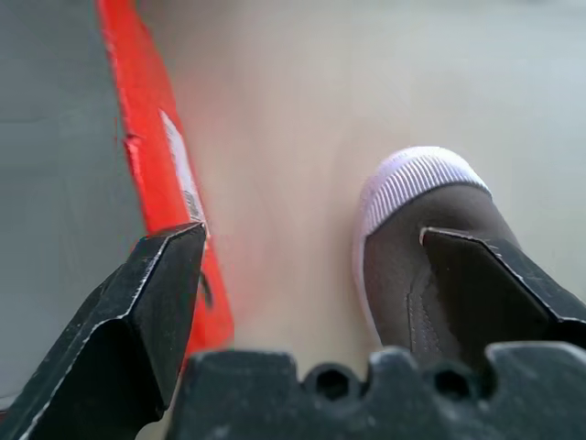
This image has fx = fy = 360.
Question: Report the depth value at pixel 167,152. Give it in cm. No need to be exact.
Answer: Its depth is about 13cm.

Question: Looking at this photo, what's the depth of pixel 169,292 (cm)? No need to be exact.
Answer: Estimated at 7cm.

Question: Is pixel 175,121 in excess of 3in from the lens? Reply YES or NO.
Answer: YES

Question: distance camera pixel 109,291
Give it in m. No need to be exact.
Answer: Roughly 0.06m from the viewpoint.

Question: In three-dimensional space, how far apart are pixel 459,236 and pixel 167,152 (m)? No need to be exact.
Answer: 0.10m or so.

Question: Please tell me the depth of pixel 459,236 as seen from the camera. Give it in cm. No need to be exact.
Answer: Roughly 9cm.

